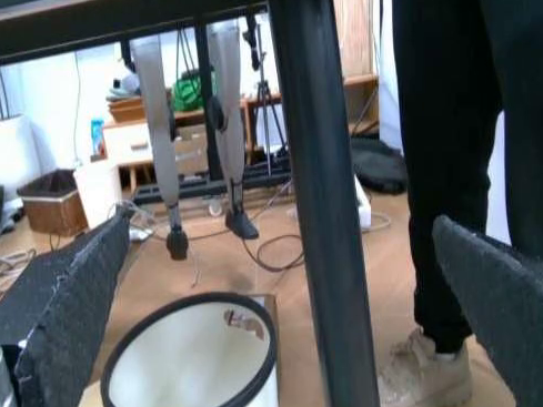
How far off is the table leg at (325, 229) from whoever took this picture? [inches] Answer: Around 9.8 in
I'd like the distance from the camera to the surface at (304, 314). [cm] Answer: Around 119.1 cm
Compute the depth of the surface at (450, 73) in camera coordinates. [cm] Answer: Around 60.3 cm
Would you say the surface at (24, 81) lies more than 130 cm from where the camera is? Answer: Yep
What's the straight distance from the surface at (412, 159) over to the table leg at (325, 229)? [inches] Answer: Around 20.0 in
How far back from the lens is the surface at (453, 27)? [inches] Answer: Around 22.8 in
